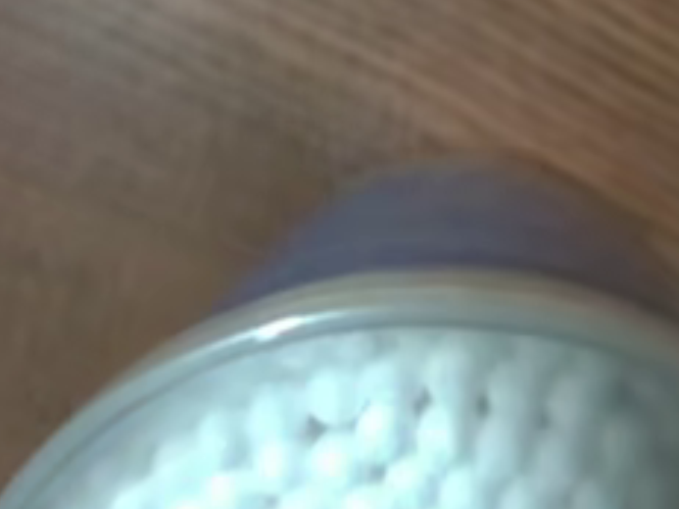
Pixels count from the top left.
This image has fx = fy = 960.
> What depth would a depth sensor at the camera report for the spot at (151, 60)? Use cm.
15.1
> farther from camera: the spot at (480, 51) or the spot at (298, 431)?
spot at (480, 51)
> how much further is the spot at (374, 175) than the spot at (274, 381) from the cam
Use cm.
8.3
> In this picture, how far from the camera is the spot at (142, 175)? Use cm.
15.6
> What's the depth to the spot at (321, 172)? Use cm.
15.2
